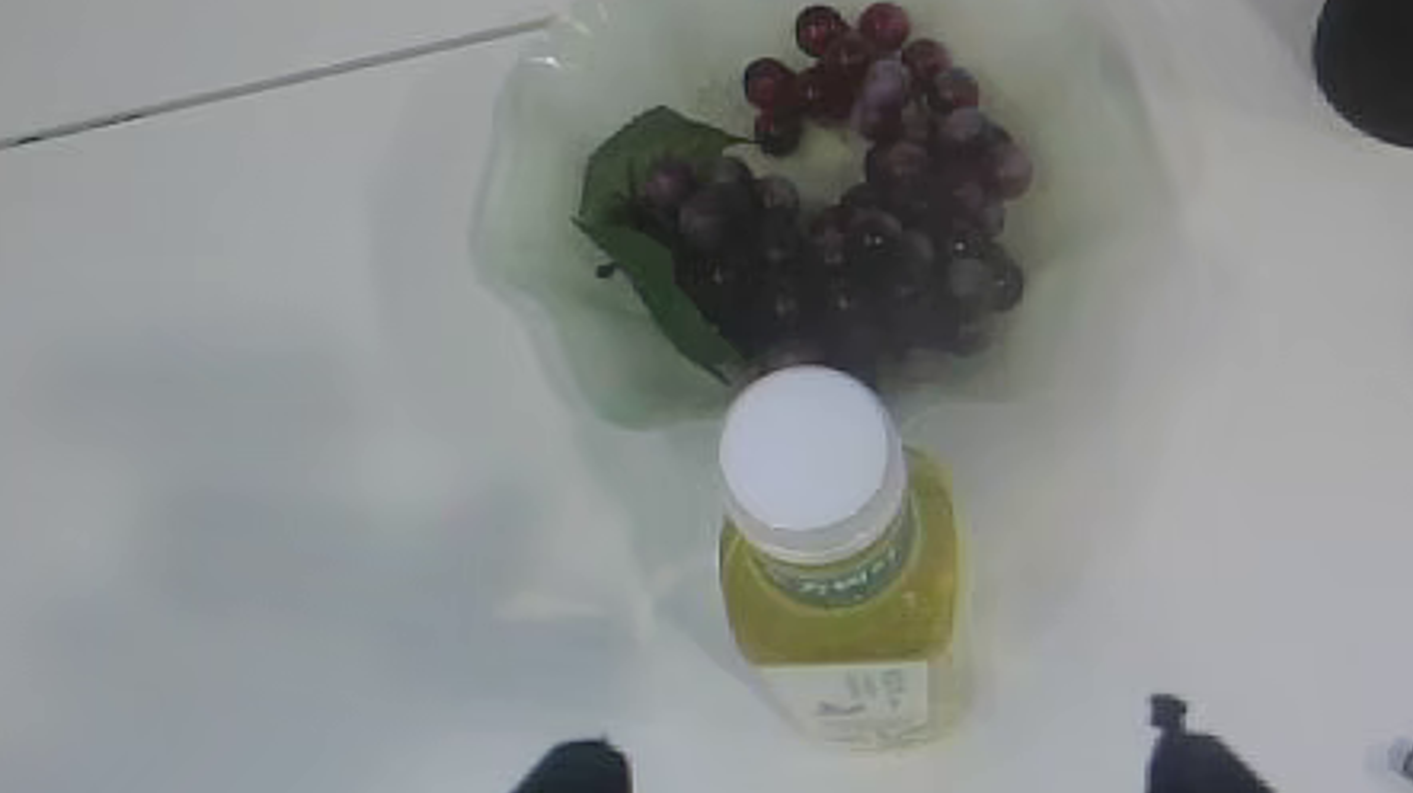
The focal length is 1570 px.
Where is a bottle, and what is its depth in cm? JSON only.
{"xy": [839, 535], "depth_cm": 33.3}
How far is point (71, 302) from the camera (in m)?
0.60
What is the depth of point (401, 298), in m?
0.59
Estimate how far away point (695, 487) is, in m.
0.55
